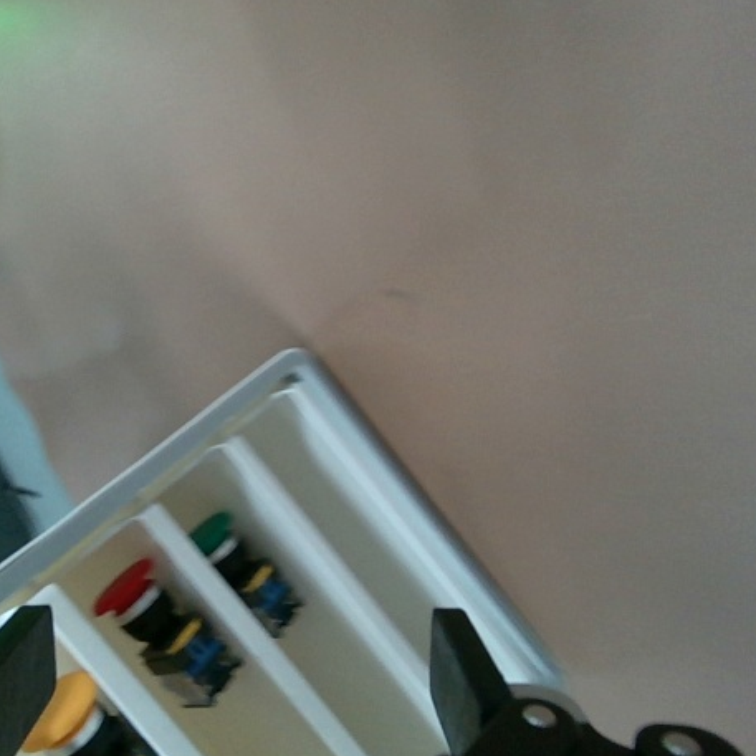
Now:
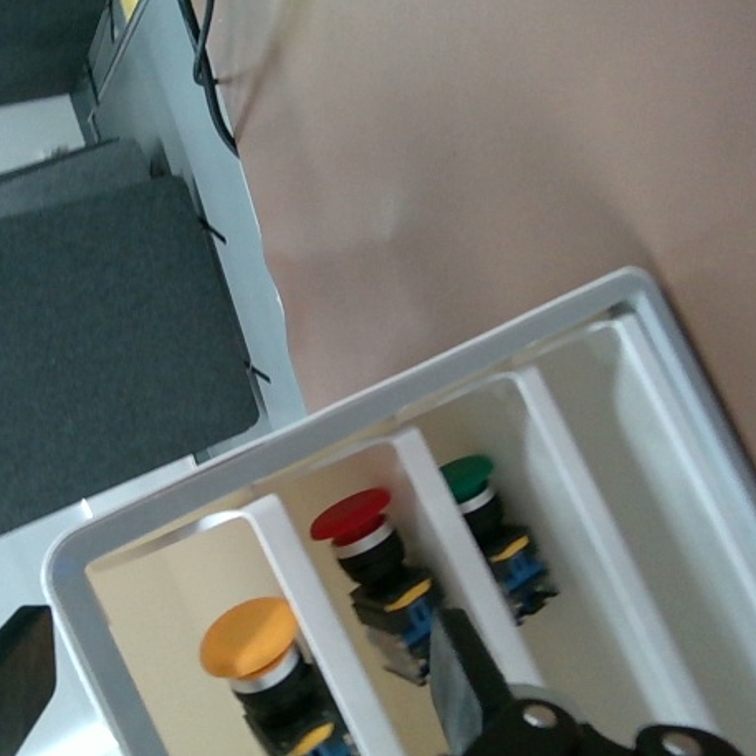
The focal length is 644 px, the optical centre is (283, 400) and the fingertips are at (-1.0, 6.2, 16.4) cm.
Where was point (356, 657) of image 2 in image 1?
[155, 701]
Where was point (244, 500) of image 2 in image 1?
[27, 595]
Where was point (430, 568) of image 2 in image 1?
[197, 611]
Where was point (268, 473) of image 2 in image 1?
[43, 569]
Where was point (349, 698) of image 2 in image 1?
[156, 734]
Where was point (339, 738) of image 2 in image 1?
out of view
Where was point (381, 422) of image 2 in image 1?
[128, 506]
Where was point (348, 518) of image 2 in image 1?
[121, 590]
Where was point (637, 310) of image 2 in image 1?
[303, 377]
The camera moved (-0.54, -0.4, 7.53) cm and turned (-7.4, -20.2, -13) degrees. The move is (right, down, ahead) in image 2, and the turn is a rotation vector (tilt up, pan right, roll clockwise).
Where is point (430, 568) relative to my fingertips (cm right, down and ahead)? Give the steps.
In image 1: (197, 611)
Lens distortion: small
With the camera's turn undone = (197, 611) rotated by (7.4, 20.2, 13) degrees = (389, 524)
Shift in y = 524 - 568 = -44 px
Pixels from centre = 524 - 400 = 124 px
Depth = (focal length * move down - pixels from centre * move ahead) / shift = (644 * (-0.4) - 124 * 7.53) / (-44) = (-257.6 - 933.72) / (-44) = -1191.32 / (-44) = 27.1 cm
Right of the camera = (x - centre x) * depth / focal length = (430 - 283) * 27.1 / 644 = 6.2 cm
Down from the camera = (y - centre y) * depth / focal length = (568 - 400) * 27.1 / 644 = 7.1 cm
Offset = (right, down, depth) - fingertips = (6.2, 7.1, 27.1) - (-1.0, 6.2, 16.4) = (7.2, 0.9, 10.7) cm
Between the fingers? no
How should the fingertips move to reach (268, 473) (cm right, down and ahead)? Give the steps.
In image 1: (43, 569)
Lens distortion: small
With the camera's turn undone = (43, 569) rotated by (7.4, 20.2, 13) degrees = (262, 446)
Shift in y = 446 - 473 = -27 px
Pixels from centre = 446 - 400 = 46 px
Depth = (focal length * move down - pixels from centre * move ahead) / shift = (644 * (-0.4) - 46 * 7.53) / (-27) = (-257.6 - 346.38) / (-27) = -603.98 / (-27) = 22.4 cm
Right of the camera = (x - centre x) * depth / focal length = (268 - 283) * 22.4 / 644 = -0.5 cm
Down from the camera = (y - centre y) * depth / focal length = (473 - 400) * 22.4 / 644 = 2.5 cm
Offset = (right, down, depth) - fingertips = (-0.5, 2.5, 22.4) - (-1.0, 6.2, 16.4) = (0.5, -3.7, 6.0) cm
Between the fingers? no
